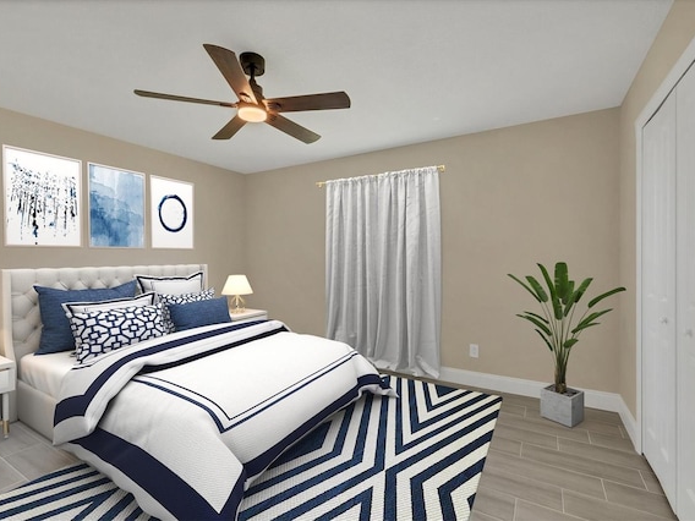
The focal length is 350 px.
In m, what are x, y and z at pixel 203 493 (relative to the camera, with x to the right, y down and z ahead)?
(-0.62, 1.00, 1.51)

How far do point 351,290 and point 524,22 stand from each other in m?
3.04

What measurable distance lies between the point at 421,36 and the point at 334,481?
2.59 metres

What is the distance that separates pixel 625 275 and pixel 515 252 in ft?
2.85

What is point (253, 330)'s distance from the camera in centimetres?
294

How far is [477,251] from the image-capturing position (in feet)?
11.5

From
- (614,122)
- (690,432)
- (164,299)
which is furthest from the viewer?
(164,299)

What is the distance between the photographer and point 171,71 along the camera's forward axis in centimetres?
238

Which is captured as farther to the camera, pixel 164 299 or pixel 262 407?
pixel 164 299

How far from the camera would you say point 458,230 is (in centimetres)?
362

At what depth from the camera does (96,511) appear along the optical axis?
178cm

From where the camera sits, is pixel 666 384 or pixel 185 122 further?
pixel 185 122

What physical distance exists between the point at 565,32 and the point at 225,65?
189 cm

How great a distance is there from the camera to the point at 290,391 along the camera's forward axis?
2.16 m

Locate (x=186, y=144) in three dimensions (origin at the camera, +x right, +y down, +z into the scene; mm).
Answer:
(-1766, -1272, 3875)

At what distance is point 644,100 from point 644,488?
91.3 inches

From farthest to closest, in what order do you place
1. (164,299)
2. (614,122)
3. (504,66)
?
(164,299)
(614,122)
(504,66)

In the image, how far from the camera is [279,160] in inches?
177

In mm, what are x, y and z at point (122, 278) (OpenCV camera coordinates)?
(-2299, 182, 3625)

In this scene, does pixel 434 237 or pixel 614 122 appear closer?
pixel 614 122

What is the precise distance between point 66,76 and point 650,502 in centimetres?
437

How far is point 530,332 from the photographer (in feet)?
10.6

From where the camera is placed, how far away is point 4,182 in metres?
2.95
